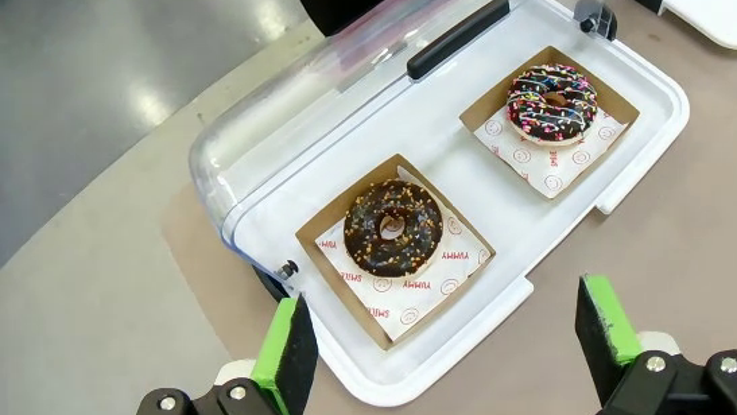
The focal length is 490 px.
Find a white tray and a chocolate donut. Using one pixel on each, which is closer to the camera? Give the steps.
White tray: pixel (411, 120), depth ≈ 52.8 cm
Chocolate donut: pixel (399, 256), depth ≈ 42.5 cm
Depths: 42.5 < 52.8
Closer: chocolate donut
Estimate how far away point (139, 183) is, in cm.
158.0
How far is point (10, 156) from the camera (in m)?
1.743
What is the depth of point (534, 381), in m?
0.391
